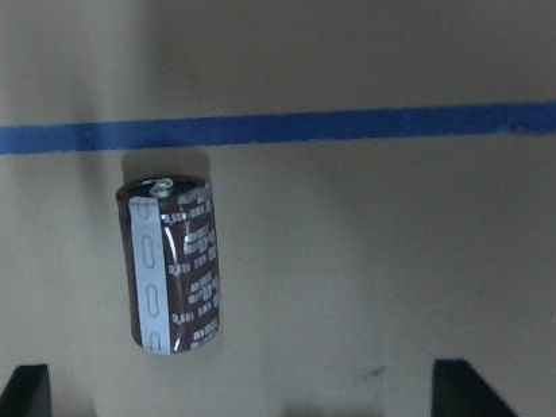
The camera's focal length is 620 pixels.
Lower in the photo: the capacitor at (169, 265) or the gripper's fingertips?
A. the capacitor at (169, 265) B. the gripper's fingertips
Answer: B
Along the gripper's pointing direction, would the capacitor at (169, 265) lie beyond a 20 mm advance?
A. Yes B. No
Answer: A
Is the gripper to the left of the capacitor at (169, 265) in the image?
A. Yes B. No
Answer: B
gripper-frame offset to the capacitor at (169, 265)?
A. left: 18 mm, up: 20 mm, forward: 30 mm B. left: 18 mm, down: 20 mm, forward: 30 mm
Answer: A
